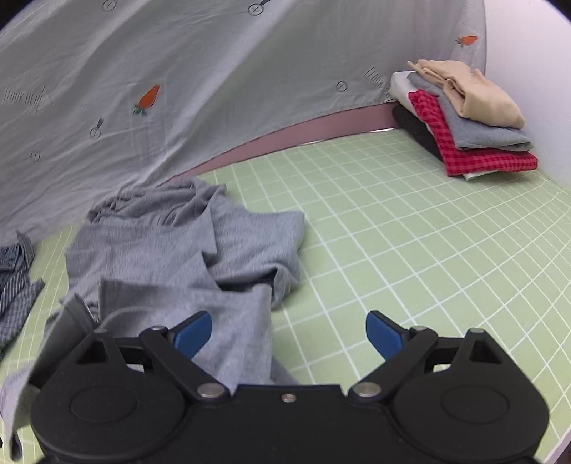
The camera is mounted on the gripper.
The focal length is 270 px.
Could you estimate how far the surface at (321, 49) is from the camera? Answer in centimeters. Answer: 44.3 cm
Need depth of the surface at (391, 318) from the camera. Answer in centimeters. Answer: 25.8 cm
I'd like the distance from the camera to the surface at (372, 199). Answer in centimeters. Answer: 40.3 cm
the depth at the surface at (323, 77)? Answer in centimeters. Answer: 49.6 cm
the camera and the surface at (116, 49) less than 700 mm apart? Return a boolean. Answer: true
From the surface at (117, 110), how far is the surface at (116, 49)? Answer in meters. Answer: 0.130 m
